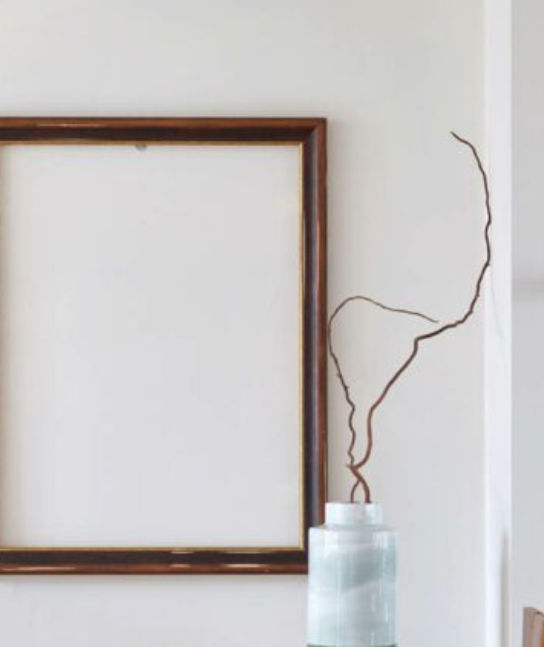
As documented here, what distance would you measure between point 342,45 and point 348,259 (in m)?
0.47

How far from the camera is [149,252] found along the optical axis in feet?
12.6

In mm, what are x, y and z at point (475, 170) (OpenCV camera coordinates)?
(441, -330, 3892)

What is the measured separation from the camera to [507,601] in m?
3.63

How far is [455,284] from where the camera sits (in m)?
3.88

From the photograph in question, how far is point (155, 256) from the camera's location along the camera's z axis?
12.6 ft

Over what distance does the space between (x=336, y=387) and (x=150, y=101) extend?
0.74 meters

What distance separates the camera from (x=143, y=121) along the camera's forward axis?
382cm

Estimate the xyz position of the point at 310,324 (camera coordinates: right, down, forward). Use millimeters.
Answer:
(82, 2, 3832)

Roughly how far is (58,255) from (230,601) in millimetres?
837

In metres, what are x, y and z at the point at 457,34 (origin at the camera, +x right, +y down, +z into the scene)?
(0.40, -0.63, 3.92)

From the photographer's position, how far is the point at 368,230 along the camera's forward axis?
12.7 ft

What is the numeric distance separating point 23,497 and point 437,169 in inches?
45.1

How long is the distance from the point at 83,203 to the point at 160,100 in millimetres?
279

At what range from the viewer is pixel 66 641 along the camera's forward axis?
376 centimetres

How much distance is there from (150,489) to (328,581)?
0.51 metres

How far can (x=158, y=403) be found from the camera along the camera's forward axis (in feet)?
12.5

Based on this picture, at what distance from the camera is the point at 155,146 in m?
3.84
